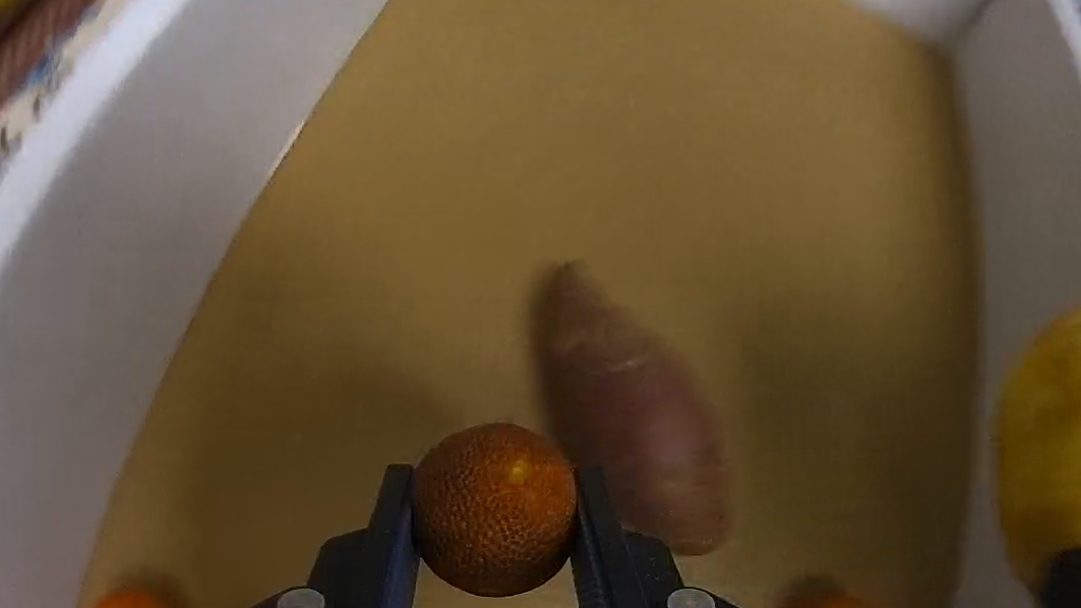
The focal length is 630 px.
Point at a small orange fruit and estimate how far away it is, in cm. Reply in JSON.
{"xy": [494, 493], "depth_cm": 9.8}
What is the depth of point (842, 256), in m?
0.217
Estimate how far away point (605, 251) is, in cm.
20.8
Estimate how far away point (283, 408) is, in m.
0.181
